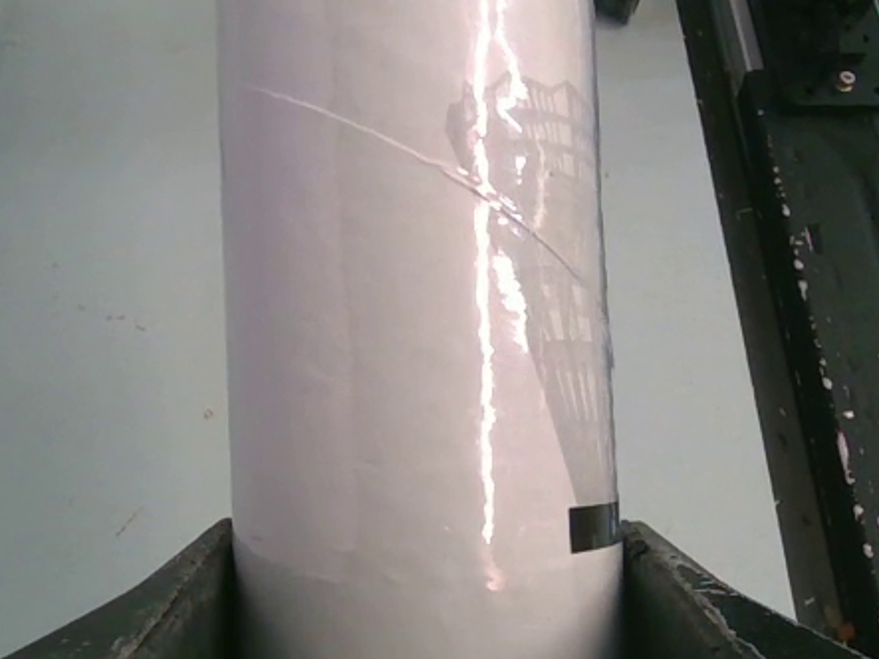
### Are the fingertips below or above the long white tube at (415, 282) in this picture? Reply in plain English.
The fingertips appear below the long white tube at (415, 282) in the picture.

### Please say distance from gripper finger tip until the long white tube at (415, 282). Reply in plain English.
The long white tube is located 5.6 cm from the end effector's fingertips.

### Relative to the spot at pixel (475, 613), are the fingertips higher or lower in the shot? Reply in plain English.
The fingertips are higher in the shot.

